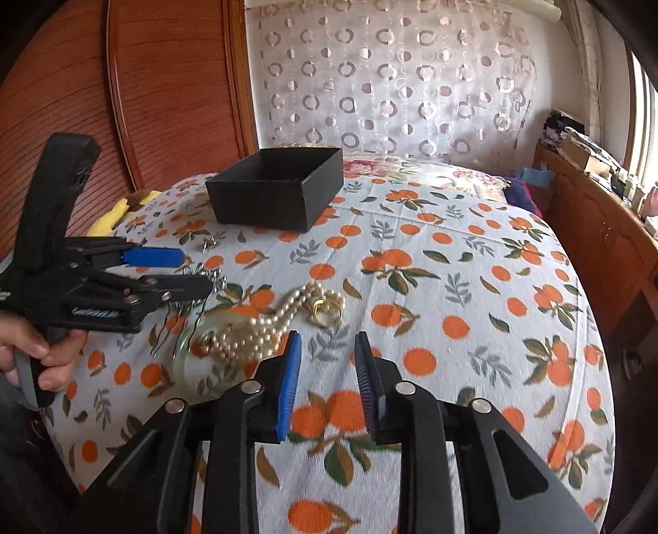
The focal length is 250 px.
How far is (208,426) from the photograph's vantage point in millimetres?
60

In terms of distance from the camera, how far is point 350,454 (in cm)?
10.9

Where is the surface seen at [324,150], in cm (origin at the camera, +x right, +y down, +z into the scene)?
(-0.5, -16.8, 30.6)

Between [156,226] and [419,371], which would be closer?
[419,371]

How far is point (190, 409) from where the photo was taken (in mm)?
64

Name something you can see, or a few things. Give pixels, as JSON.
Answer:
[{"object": "pearl necklace", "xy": [263, 324]}]

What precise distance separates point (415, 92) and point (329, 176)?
190.3 cm

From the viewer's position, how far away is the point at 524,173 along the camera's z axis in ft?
3.934

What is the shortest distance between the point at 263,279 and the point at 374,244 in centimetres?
10.7

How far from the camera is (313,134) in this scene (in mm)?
2004

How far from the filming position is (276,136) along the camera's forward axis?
2.100 metres

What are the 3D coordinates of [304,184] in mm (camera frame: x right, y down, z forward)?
(-21, -84, 220)

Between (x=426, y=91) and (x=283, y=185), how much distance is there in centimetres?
197.7

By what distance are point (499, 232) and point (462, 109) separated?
1.904 m

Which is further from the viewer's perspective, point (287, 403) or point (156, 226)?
point (156, 226)

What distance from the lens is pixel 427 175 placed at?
3.485 ft

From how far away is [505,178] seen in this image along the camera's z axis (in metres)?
1.077

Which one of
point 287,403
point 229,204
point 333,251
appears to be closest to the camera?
point 287,403
